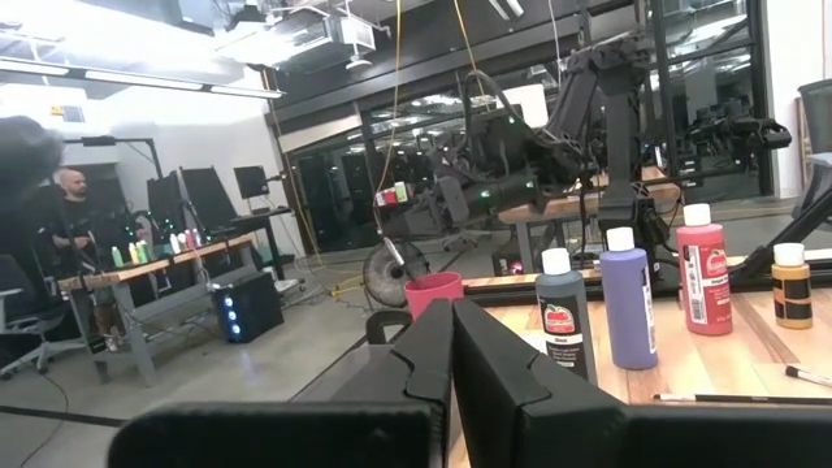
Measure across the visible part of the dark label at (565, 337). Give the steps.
Real size ≈ 3.7 cm
Edges: (546, 340), (582, 335)
Size in pixels = √((582 - 546)² + (340 - 335)²) = 36 px
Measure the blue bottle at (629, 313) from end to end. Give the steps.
Real size ≈ 16.5 cm
Edges: (621, 227), (634, 368)
Size in pixels = √((634 - 621)² + (368 - 227)²) = 142 px
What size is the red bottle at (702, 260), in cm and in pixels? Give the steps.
Real size ≈ 16.3 cm
Edges: (697, 204), (710, 334)
Size in pixels = √((710 - 697)² + (334 - 204)²) = 131 px
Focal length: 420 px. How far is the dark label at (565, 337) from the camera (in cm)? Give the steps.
Distance from the camera = focal length × real size / size in pixels = 420 × 3.7 / 36 = 43.2 cm
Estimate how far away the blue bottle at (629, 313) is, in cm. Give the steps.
Distance from the camera = focal length × real size / size in pixels = 420 × 16.5 / 142 = 48.8 cm
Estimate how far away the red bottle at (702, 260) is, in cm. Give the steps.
Distance from the camera = focal length × real size / size in pixels = 420 × 16.3 / 131 = 52.3 cm
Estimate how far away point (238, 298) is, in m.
3.318
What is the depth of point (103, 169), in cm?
353.3
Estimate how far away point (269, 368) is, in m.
2.856
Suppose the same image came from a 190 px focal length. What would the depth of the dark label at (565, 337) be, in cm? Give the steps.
Distance from the camera = focal length × real size / size in pixels = 190 × 3.7 / 36 = 19.5 cm
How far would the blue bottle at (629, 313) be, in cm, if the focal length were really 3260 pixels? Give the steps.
Distance from the camera = focal length × real size / size in pixels = 3260 × 16.5 / 142 = 378.8 cm
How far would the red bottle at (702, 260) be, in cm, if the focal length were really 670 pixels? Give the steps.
Distance from the camera = focal length × real size / size in pixels = 670 × 16.3 / 131 = 83.4 cm
